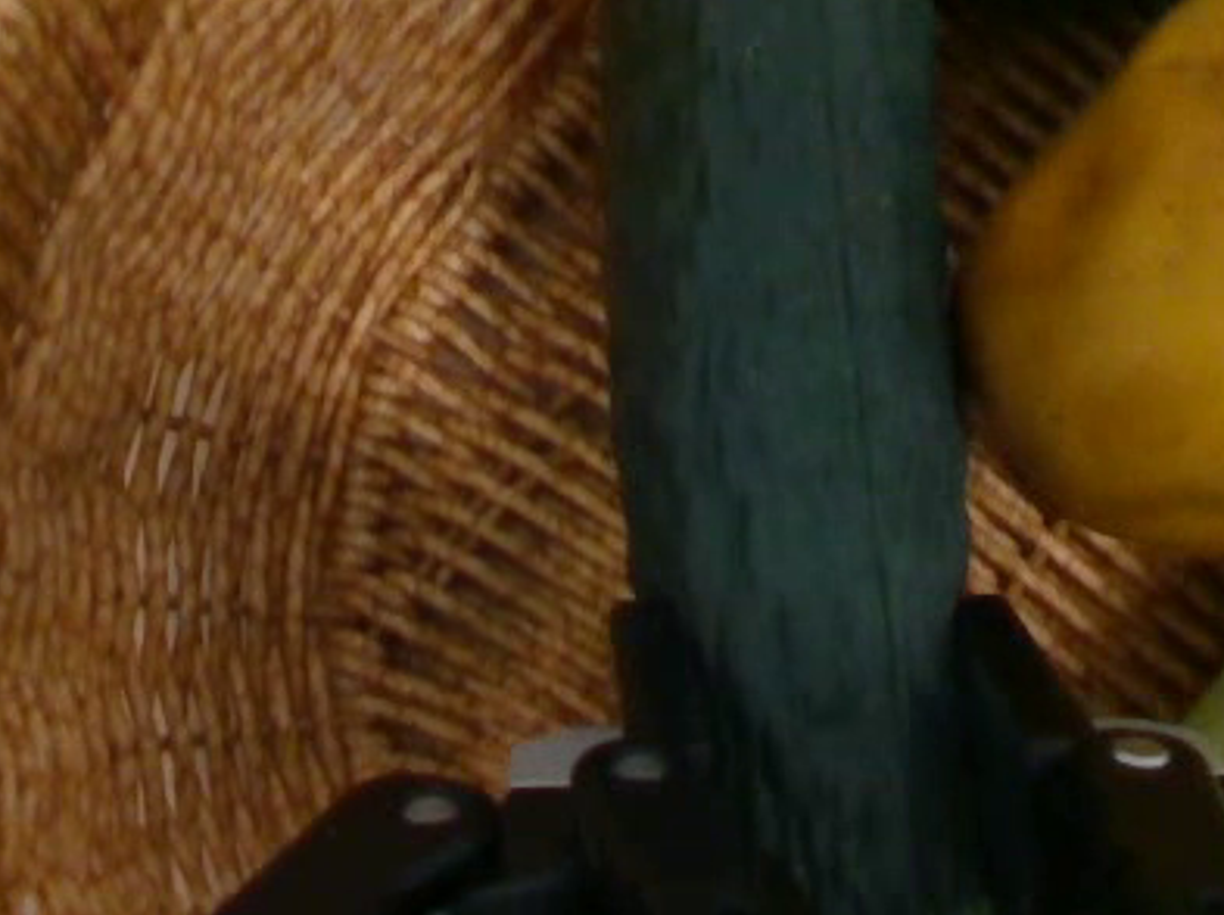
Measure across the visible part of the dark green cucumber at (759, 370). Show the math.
Physical span ≈ 3.6 cm
Opposite edges: (614, 381), (950, 356)
Span in the image = √((950 − 614)² + (381 − 356)²) = 337 px
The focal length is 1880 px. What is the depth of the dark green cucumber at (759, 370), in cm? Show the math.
Depth = focal length × physical span / span in the image = 1880 × 3.6 / 337 = 20.1 cm
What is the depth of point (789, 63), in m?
0.209
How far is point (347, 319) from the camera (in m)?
0.252
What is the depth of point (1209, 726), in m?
0.230
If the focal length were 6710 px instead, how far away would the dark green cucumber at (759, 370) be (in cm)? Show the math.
Depth = focal length × physical span / span in the image = 6710 × 3.6 / 337 = 71.7 cm
